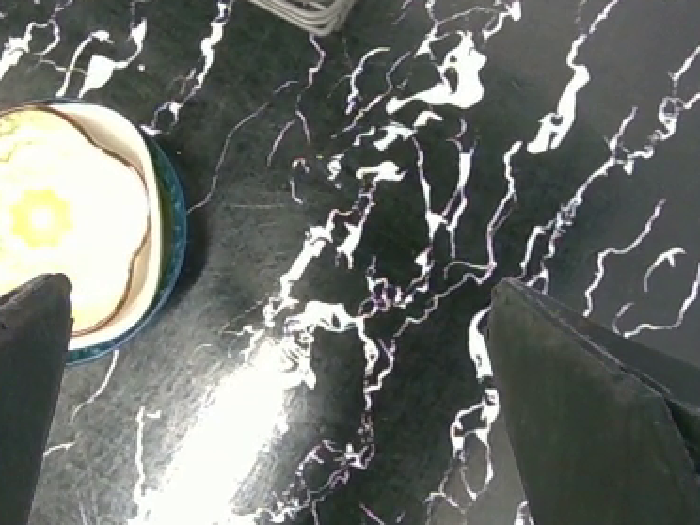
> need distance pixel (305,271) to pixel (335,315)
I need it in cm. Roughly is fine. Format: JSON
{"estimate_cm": 3}
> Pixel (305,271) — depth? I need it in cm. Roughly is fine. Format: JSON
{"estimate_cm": 37}
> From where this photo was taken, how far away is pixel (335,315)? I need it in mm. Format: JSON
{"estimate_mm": 372}
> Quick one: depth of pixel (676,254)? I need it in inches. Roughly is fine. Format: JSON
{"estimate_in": 15}
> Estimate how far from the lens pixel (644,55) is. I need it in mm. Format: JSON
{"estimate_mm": 383}
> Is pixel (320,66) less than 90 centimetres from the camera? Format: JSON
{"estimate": true}
